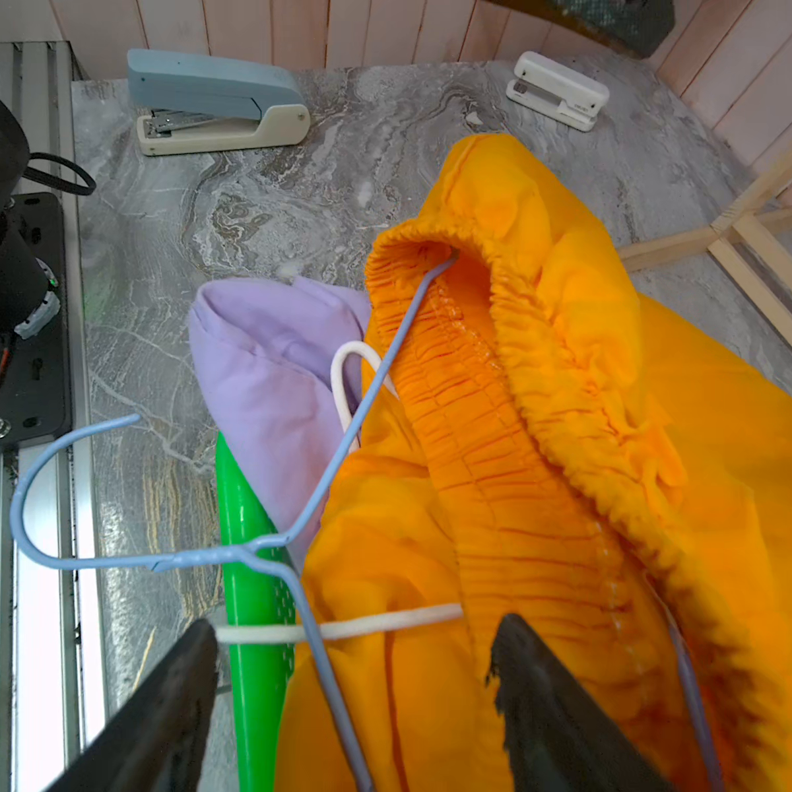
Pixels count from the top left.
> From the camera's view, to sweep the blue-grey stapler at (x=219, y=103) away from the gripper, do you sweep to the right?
No.
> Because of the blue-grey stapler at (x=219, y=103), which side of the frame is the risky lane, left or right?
Left.
